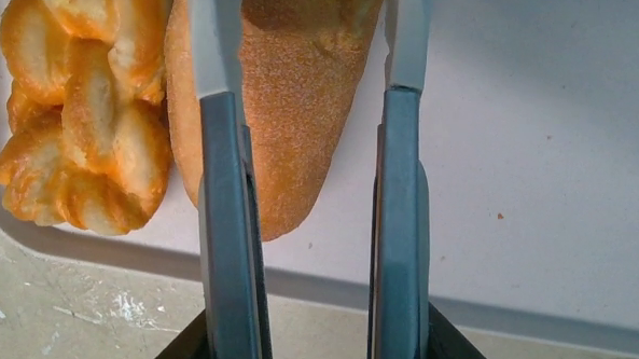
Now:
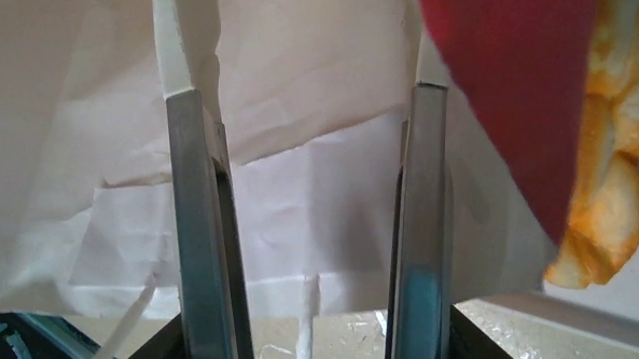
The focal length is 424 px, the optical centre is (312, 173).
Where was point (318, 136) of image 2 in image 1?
out of view
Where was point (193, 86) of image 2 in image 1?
moved
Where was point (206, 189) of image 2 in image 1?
moved
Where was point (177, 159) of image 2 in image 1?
moved
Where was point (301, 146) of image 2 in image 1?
out of view
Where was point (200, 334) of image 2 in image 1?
on the gripper
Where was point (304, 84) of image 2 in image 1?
out of view
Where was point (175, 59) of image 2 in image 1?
moved
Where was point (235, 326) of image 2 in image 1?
on the gripper
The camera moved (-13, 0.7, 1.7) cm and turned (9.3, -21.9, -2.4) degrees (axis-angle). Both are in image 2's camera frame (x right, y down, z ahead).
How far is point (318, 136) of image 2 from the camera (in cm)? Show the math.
Same point in image 1: out of view, so can't triangulate
Estimated depth ≈ 22.9 cm
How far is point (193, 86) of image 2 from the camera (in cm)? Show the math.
Same point in image 1: it moved, so can't triangulate
Estimated depth ≈ 8.4 cm
